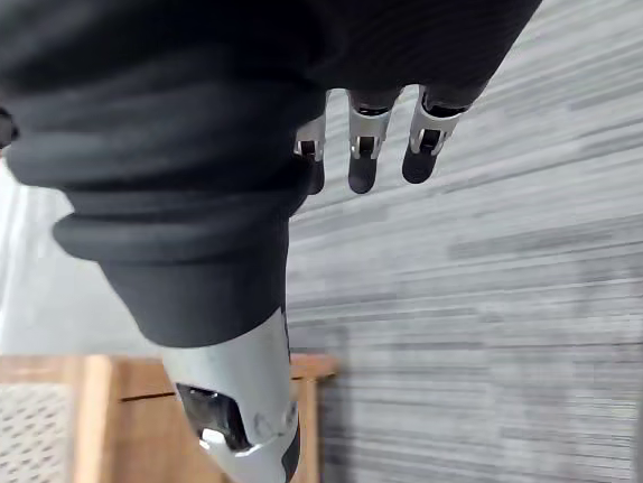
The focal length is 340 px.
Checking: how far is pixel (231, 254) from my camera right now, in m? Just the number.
0.063
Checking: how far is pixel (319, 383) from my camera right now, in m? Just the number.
0.667
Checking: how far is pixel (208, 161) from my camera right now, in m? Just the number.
0.048
